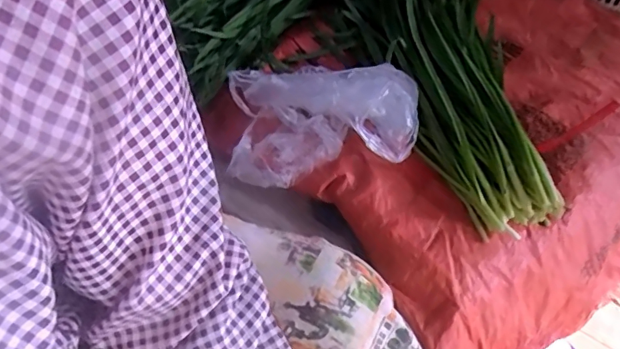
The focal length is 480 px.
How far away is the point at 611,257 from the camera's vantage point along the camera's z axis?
1.996 ft

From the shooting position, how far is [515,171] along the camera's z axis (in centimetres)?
48.1

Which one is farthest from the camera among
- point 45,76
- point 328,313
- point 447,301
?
point 447,301

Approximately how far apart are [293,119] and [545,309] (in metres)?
0.35

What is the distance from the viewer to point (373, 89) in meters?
0.48

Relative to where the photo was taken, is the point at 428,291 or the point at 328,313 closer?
the point at 328,313

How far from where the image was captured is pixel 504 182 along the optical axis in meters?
0.49

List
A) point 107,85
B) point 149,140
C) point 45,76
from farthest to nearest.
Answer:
point 149,140, point 107,85, point 45,76

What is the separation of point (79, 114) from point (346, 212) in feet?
1.17

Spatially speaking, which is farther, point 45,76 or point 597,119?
point 597,119

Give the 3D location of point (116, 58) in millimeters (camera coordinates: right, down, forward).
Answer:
(-90, -54, 223)

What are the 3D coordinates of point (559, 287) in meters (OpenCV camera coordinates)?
(0.279, 0.127, 0.546)

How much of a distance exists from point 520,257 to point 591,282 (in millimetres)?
153

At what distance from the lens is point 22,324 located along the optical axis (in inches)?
9.27

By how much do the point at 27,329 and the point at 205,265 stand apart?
123 mm

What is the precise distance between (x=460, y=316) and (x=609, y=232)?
243 mm

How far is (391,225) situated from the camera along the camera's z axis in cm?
50.1

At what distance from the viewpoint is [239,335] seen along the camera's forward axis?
363mm

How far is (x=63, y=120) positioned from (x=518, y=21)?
0.64m

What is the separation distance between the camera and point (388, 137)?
47.9 cm

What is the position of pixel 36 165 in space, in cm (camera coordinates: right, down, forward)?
(-11.3, -0.4, 19.9)

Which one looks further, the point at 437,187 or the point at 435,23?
the point at 435,23

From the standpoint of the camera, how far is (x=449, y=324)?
470 millimetres
